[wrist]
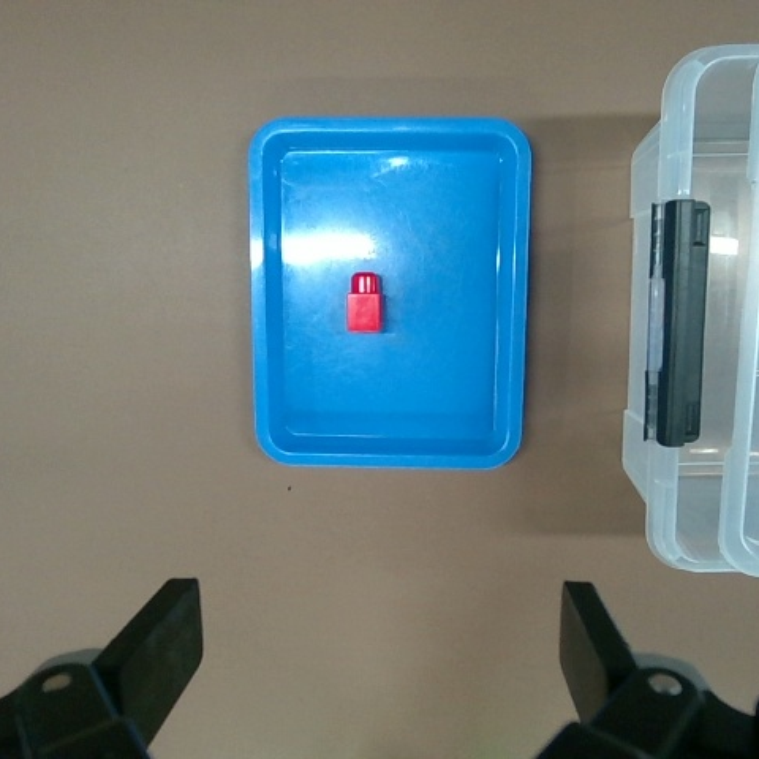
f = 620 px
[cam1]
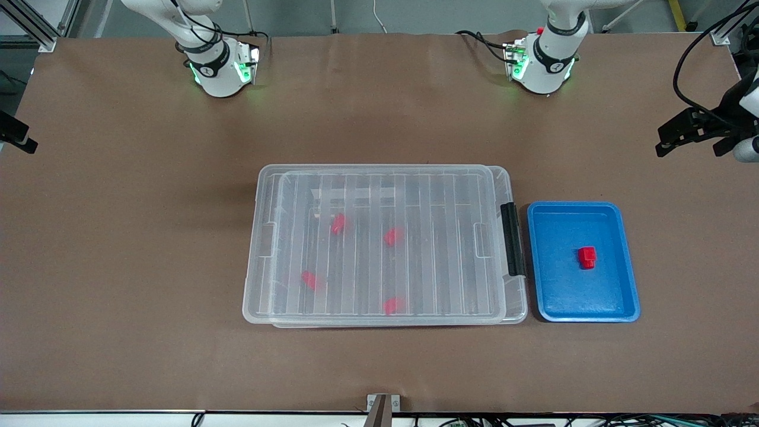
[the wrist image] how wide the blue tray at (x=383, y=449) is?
Around 267 millimeters.
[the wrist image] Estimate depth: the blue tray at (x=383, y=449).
Around 628 millimeters.
